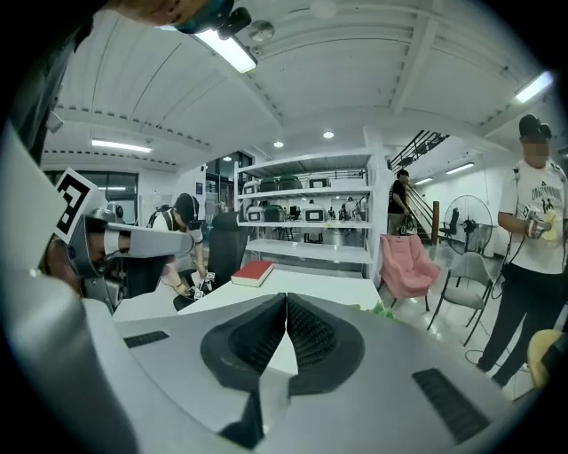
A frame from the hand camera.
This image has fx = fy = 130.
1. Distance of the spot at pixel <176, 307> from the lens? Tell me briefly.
The z-distance from the camera to the spot at pixel <176, 307> is 2.7 feet.
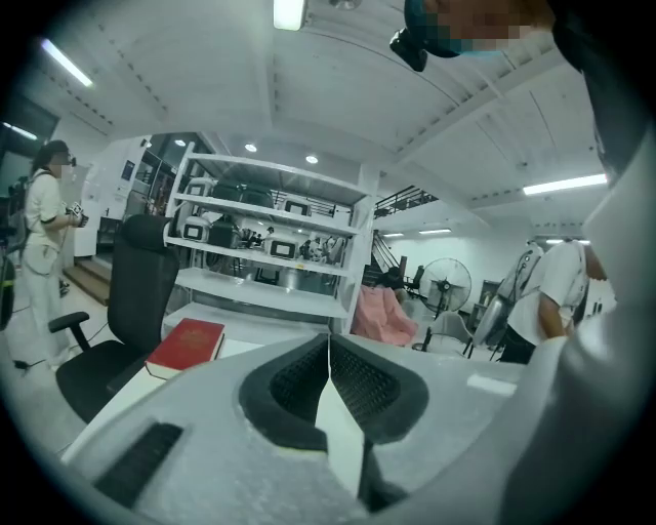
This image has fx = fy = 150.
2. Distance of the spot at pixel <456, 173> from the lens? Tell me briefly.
The z-distance from the camera to the spot at pixel <456, 173> is 6.5 feet.
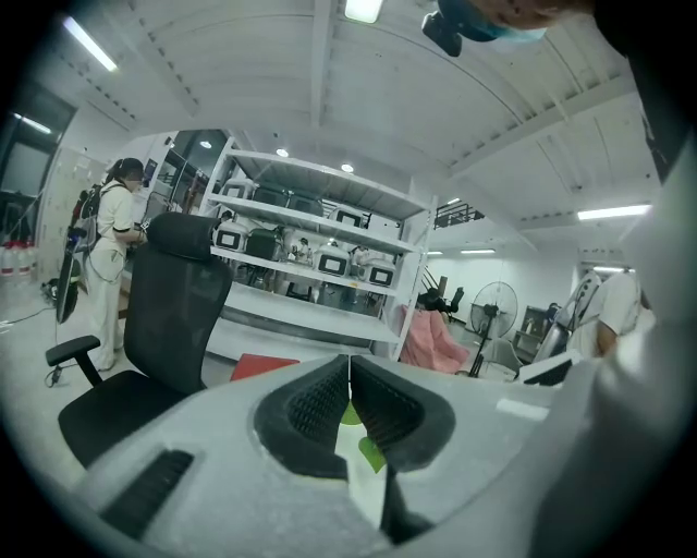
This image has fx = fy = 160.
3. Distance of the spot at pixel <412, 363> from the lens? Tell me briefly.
The z-distance from the camera to the spot at pixel <412, 363> is 5.0 feet.
